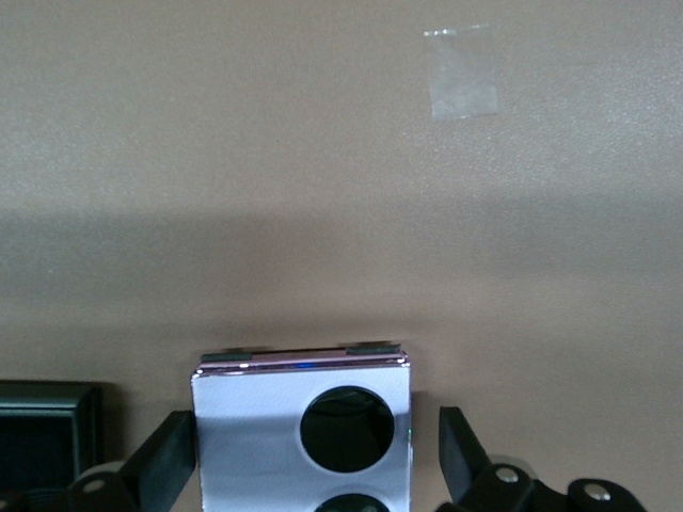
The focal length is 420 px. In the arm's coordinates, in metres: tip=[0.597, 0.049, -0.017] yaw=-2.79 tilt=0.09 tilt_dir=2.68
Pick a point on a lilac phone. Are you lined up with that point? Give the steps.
Lilac phone: at (303, 432)
Spot straight below the gripper: (318, 416)
Error right in the image ≈ -0.005 m
Error up in the image ≈ 0.006 m, ignoring height (the point only appears below the landing spot because of the viewpoint)
Image right, in the arm's axes = (cos(yaw), sin(yaw)) = (cos(-2.79), sin(-2.79)) = (-0.939, -0.344)
Image up, in the arm's axes = (-sin(yaw), cos(yaw)) = (0.344, -0.939)
Move = error right * image right + error up * image up = -0.005 * (-0.939, -0.344) + 0.006 * (0.344, -0.939) = (0.007, -0.004) m
New position = tip + move = (0.597, 0.049) + (0.007, -0.004) = (0.604, 0.045) m
Length of the move = sqrt(0.007^2 + (-0.004)^2) = 0.008 m
Lined up (within 0.02 m)? 0.008 < 0.02, so yes
